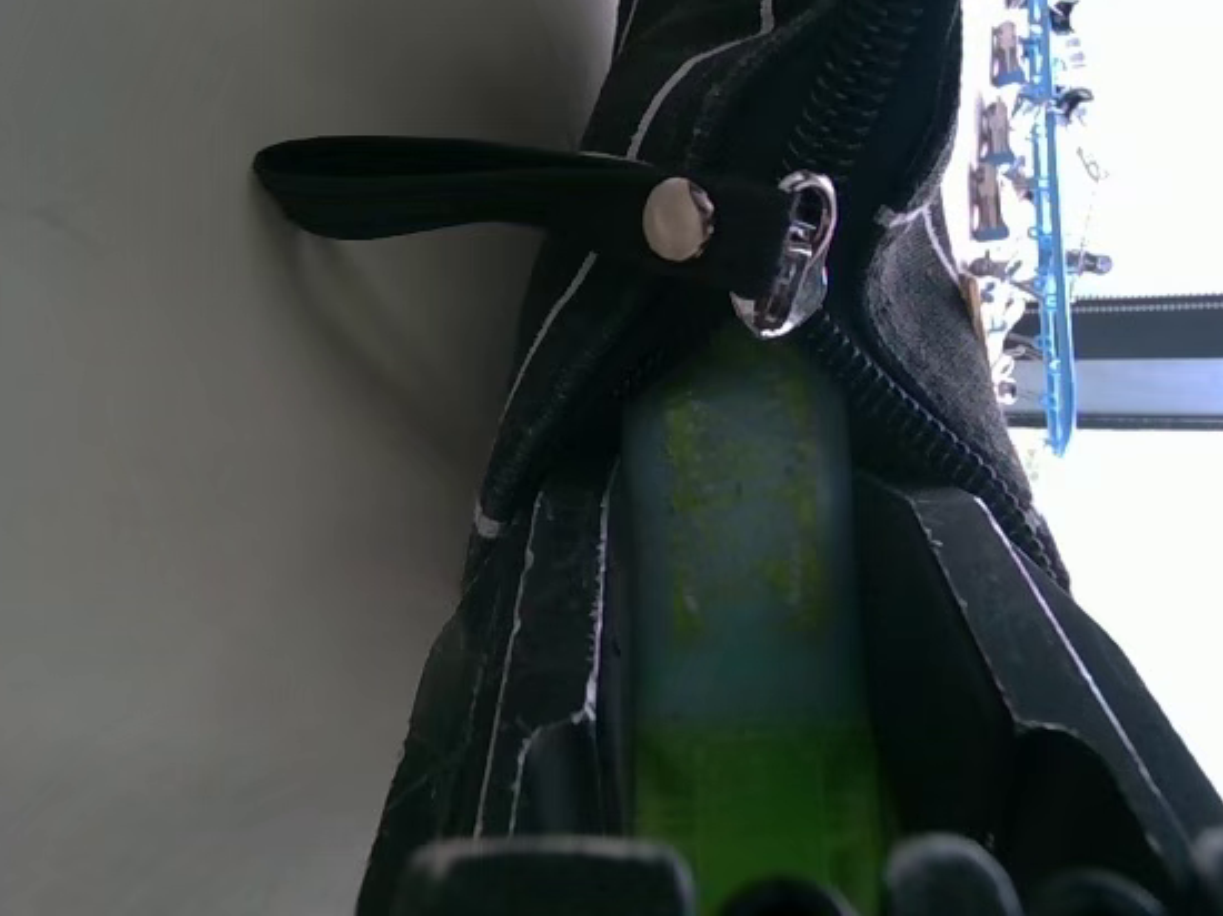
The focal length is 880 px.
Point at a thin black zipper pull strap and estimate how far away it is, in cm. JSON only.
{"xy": [345, 187], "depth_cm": 8.9}
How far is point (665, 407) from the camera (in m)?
0.082
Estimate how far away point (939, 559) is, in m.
0.068
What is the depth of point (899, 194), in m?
0.081
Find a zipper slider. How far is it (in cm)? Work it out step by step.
Pixel: (799, 287)
Edges: (760, 336), (828, 179)
Size in the image = √((828 - 760)² + (336 - 179)²) = 171 px
Actual size ≈ 1.5 cm
Distance = focal length · actual size / size in the image = 880 · 1.5 / 171 = 7.7 cm
